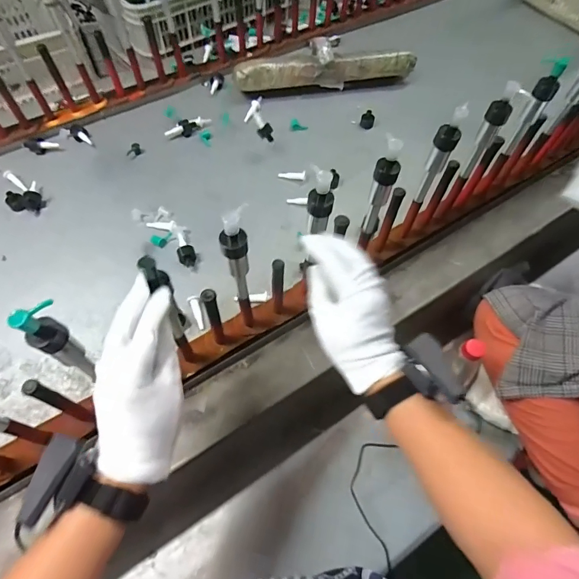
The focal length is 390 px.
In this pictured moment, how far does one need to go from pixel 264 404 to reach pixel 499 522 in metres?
0.319

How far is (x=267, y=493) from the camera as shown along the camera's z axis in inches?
25.57

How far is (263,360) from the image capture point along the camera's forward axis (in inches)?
23.80

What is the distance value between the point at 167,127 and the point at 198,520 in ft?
2.465

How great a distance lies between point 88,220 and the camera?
73.7 centimetres

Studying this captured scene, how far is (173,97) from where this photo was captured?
86.5cm

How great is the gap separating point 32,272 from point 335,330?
0.558 m

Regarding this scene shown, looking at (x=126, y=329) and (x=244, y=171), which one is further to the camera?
(x=244, y=171)

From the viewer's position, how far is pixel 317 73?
2.866 feet

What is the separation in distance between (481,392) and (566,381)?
142 millimetres

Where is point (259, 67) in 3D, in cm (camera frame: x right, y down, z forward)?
(-6.5, -47.6, 84.6)

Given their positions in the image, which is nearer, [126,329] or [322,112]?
[126,329]

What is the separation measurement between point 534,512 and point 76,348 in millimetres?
444

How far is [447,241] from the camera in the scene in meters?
0.723

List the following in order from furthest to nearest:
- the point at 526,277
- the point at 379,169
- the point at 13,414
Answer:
the point at 526,277 > the point at 13,414 > the point at 379,169

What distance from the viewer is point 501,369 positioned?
69.0 cm

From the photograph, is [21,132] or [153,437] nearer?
[153,437]

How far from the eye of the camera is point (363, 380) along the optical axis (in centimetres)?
41.0

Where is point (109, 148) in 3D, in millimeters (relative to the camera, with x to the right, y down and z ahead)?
(-368, -290, 810)

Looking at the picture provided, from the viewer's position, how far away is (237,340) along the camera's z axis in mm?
600

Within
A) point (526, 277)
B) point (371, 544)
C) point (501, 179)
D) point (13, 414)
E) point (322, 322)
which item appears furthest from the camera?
point (526, 277)

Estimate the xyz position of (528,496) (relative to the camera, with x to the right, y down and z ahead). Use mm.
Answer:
(196, 170, 324)

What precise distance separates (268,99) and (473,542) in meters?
0.880
